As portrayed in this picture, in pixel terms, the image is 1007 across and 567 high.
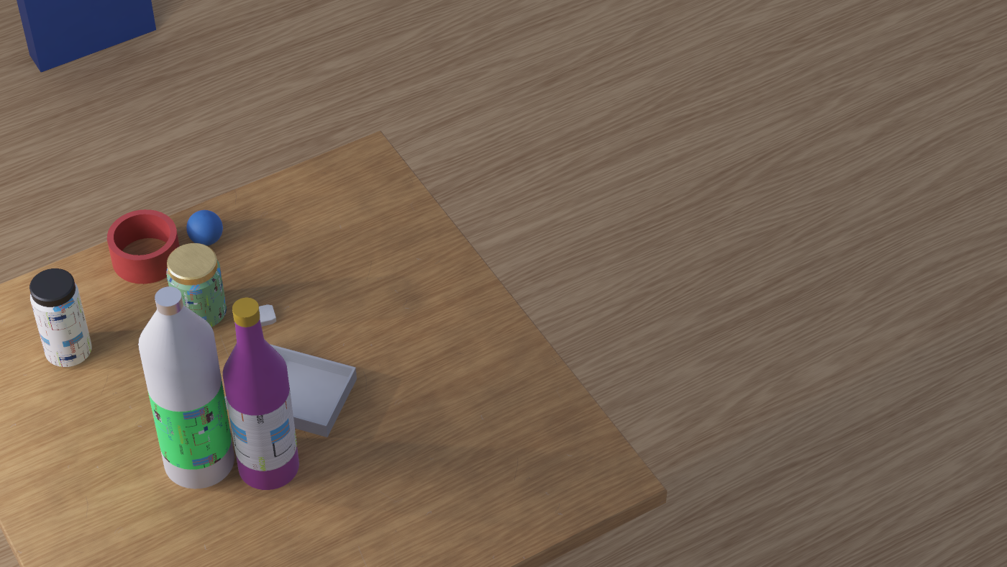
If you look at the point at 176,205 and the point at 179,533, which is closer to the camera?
the point at 179,533

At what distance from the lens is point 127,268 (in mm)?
2653

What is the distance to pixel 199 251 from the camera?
101.17 inches

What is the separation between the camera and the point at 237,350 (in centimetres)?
228.9

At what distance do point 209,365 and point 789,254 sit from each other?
1.639 m

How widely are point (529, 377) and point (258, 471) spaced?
1.246 ft

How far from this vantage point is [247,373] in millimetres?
2294

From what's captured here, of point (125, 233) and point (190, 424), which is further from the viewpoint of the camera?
point (125, 233)

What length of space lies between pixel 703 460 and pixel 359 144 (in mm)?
904

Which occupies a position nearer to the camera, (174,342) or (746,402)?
(174,342)

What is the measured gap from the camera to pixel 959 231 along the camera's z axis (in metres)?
3.720

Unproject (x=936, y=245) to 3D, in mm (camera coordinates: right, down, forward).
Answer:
(810, -72, 3697)

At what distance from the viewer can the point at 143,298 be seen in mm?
2655

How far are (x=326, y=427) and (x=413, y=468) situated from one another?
0.400 ft

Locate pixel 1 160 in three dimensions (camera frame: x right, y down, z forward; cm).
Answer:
(-97.8, -24.0, 384.4)

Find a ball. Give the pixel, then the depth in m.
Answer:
(204, 227), 2.682 m

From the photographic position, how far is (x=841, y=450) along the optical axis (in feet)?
11.086

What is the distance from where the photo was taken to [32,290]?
248.4cm
